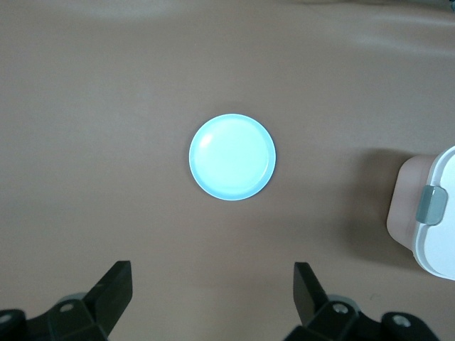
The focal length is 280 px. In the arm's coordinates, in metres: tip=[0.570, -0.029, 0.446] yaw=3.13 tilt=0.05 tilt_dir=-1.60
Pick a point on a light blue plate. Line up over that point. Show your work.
Light blue plate: pixel (232, 155)
Spot straight below the gripper: (225, 194)
Offset right in the image ~ 0.018 m
Offset up in the image ~ 0.084 m
Image right, in the arm's axes = (cos(yaw), sin(yaw)) = (cos(3.13), sin(3.13)) = (-1.000, 0.012)
Image up, in the arm's axes = (-sin(yaw), cos(yaw)) = (-0.012, -1.000)
Move = offset right * image right + offset up * image up = 0.018 * (-1.000, 0.012) + 0.084 * (-0.012, -1.000) = (-0.019, -0.084) m
Goal = tip + move = (0.570, -0.029) + (-0.019, -0.084) = (0.551, -0.113) m
Distance to move = sqrt((-0.019)**2 + (-0.084)**2) = 0.086 m
Lined up before moving (within 0.02 m)? 0.086 >= 0.02, so no
